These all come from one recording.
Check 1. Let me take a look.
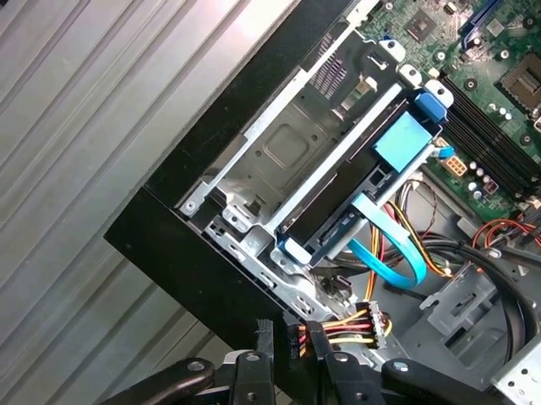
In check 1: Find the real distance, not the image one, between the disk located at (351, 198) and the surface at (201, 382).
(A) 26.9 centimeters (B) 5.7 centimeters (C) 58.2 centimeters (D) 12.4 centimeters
(D)
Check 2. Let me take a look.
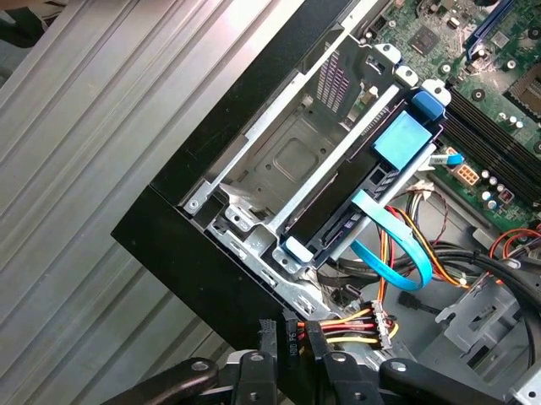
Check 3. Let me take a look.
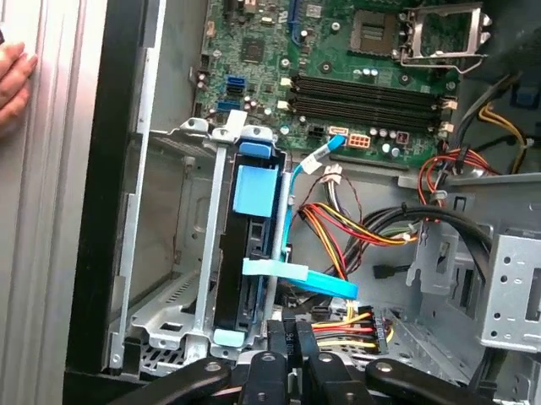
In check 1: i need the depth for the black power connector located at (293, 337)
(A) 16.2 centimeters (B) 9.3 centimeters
(A)
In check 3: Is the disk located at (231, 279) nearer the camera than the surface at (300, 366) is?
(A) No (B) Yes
(A)
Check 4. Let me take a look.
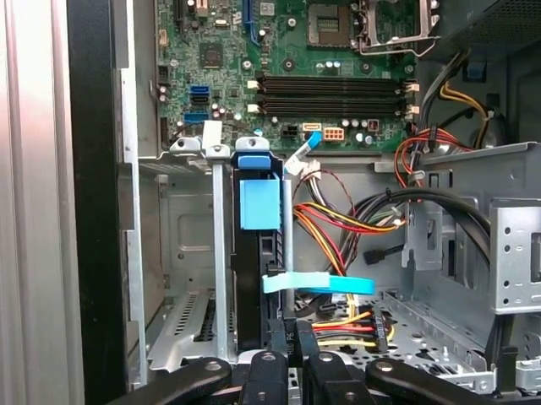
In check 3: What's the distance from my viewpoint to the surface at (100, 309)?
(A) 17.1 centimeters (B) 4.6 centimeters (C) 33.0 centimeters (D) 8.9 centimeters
(A)
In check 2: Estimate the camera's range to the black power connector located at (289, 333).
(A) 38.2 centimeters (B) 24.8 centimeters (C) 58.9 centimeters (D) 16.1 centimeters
(D)
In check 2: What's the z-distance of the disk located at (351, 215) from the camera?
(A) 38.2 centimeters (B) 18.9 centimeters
(B)
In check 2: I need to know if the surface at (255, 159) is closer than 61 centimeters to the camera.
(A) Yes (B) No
(A)
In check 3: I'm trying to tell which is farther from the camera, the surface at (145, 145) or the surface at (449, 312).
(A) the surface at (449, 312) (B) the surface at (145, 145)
(A)
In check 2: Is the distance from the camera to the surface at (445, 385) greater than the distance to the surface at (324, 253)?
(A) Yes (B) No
(B)
